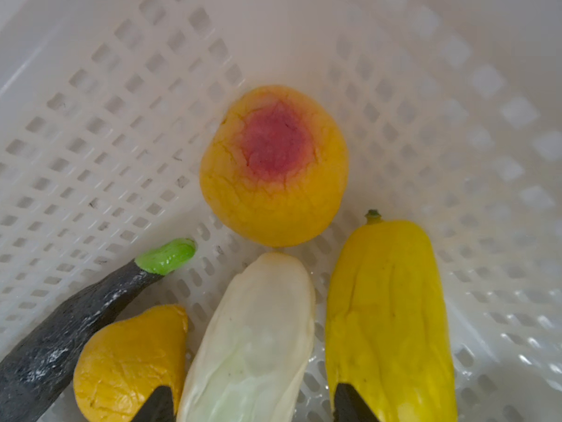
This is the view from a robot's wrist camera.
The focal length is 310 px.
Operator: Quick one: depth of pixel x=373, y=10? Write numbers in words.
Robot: ten centimetres
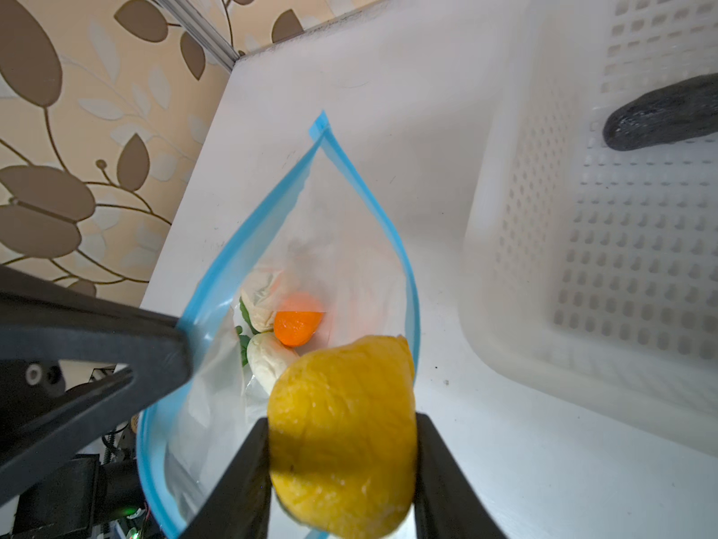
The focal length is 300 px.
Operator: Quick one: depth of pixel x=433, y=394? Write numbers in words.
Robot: twenty-eight centimetres
